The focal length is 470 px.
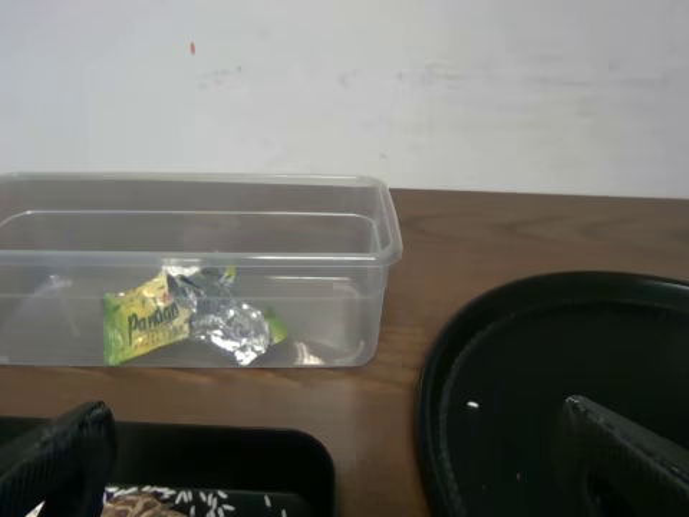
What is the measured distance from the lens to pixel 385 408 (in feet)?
0.995

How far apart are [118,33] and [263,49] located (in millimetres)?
167

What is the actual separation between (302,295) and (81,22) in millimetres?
461

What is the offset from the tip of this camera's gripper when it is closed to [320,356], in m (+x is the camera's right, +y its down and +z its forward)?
(-0.014, 0.035, 0.231)

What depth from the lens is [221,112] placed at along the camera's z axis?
571 mm

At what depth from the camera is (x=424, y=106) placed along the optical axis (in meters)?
0.564

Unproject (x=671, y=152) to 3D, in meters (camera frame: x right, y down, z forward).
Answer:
(0.408, -0.132, 0.584)

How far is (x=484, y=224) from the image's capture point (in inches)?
21.01

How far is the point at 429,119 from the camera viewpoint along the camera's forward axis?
571 mm

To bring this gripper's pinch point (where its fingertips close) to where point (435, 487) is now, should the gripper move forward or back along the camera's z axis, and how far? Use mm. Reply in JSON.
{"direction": "forward", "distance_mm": 149}

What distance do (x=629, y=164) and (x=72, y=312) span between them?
632 mm

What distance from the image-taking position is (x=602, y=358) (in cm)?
34.6

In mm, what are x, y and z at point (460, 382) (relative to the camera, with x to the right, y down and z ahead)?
(79, 85, 320)

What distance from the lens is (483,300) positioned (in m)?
0.370

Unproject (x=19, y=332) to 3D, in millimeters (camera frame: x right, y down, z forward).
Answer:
(-219, 50, 307)

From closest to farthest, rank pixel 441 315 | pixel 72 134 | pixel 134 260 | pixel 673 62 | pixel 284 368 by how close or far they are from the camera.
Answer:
1. pixel 134 260
2. pixel 284 368
3. pixel 441 315
4. pixel 673 62
5. pixel 72 134

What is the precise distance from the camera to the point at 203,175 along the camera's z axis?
1.259ft

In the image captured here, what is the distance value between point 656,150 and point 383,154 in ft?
1.112

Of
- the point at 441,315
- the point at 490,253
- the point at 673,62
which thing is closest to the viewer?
the point at 441,315

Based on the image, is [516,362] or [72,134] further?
[72,134]

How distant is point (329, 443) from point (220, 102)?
1.438ft

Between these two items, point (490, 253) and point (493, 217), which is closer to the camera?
point (490, 253)

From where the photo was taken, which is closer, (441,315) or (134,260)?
(134,260)

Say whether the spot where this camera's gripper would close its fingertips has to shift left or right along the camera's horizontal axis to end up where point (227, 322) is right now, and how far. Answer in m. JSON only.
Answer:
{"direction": "left", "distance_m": 0.074}

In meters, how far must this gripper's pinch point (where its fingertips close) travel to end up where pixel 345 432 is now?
0.205

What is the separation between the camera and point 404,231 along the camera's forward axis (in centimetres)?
51.2

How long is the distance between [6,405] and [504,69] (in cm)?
56.6
